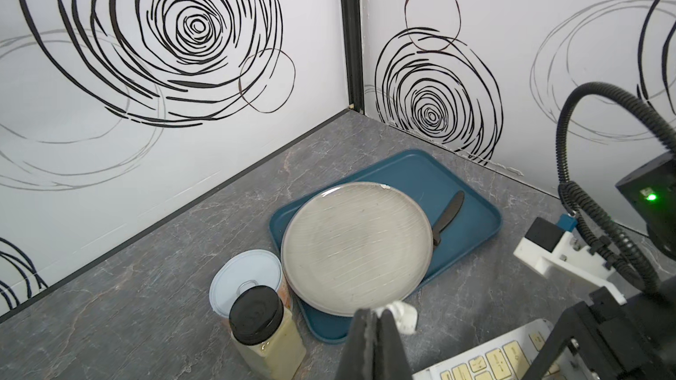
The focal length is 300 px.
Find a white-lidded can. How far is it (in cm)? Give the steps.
Location: (252, 269)
Endpoints: (210, 287), (285, 278)
Size in the image = √((285 - 210)² + (287 - 278)²) = 76 px
True size ≈ 7.9 cm
Distance = focal length × true size / size in the image = 300 × 7.9 / 76 = 31.2 cm
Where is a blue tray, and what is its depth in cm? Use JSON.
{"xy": [411, 171], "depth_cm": 53.5}
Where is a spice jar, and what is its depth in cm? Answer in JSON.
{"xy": [267, 339], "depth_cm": 24.7}
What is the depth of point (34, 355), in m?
0.330
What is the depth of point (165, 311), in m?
0.363
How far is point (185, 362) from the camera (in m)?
0.320
